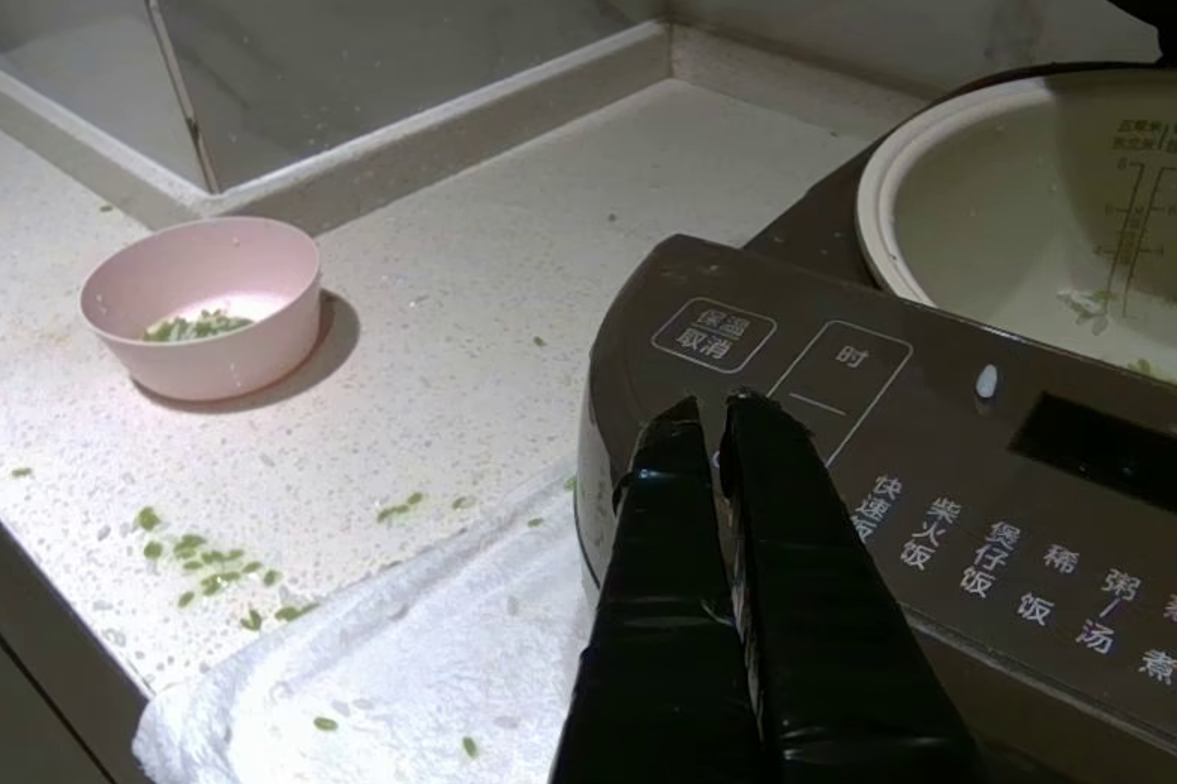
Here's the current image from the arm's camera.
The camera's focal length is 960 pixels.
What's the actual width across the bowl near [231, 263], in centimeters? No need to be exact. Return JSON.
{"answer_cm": 12}

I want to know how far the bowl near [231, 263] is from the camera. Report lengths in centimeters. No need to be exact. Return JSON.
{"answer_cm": 55}

